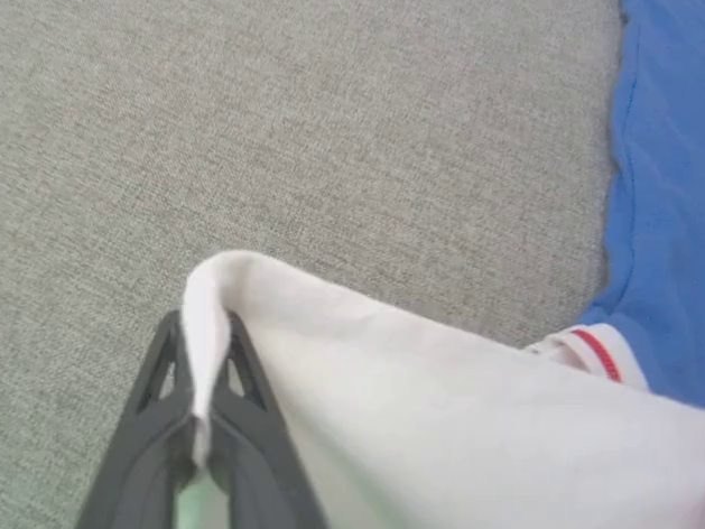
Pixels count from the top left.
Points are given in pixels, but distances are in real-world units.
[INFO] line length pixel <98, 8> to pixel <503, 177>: 14.7 cm
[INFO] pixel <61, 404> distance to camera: 12.3 cm
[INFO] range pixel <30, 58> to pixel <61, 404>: 11.2 cm
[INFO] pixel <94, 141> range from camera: 15.1 cm
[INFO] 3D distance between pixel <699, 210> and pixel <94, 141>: 18.9 cm
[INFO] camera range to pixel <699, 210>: 20.0 cm
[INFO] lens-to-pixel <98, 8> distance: 17.7 cm
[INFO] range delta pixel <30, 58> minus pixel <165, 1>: -2.9 cm
